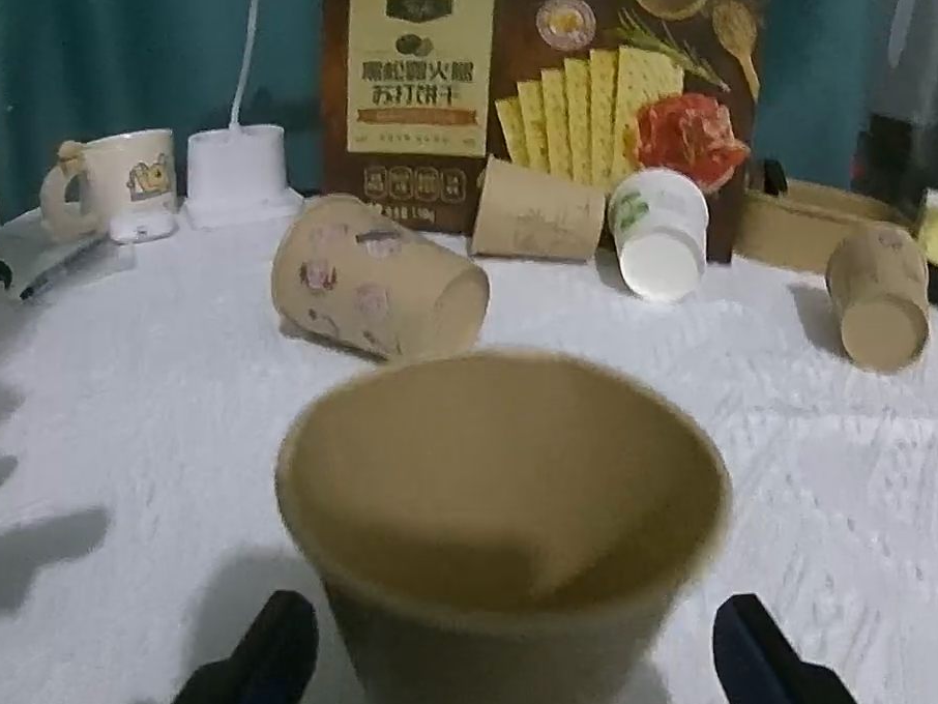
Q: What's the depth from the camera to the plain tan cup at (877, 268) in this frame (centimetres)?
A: Around 31.7 centimetres.
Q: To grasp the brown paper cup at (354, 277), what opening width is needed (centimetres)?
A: Around 5.9 centimetres.
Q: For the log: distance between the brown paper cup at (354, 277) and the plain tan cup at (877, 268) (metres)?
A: Around 0.287 metres.
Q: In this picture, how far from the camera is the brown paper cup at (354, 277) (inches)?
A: Around 10.5 inches.
